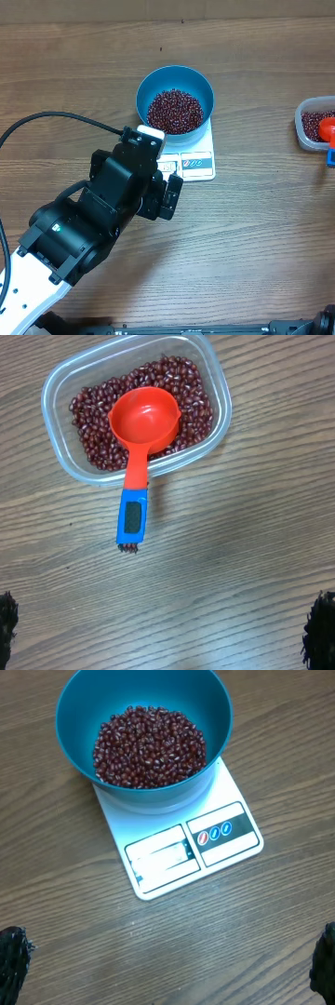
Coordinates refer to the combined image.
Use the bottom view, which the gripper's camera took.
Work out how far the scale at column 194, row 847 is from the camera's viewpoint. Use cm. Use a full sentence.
Relative to the camera, the scale at column 194, row 847 sits at a depth of 32.9 centimeters.

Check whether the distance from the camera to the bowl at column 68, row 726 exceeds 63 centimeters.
Nope.

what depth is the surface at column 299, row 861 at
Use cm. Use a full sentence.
In this image, the depth of the surface at column 299, row 861 is roughly 34.1 centimeters.

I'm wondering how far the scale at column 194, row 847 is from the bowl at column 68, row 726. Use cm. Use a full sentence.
The direct distance between the bowl at column 68, row 726 and the scale at column 194, row 847 works out to 17.6 centimeters.

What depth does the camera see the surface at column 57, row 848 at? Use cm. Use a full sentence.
The distance between the lens and the surface at column 57, row 848 is 34.9 centimeters.

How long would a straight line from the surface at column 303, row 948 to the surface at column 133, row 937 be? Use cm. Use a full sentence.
The distance from the surface at column 303, row 948 to the surface at column 133, row 937 is 17.9 centimeters.

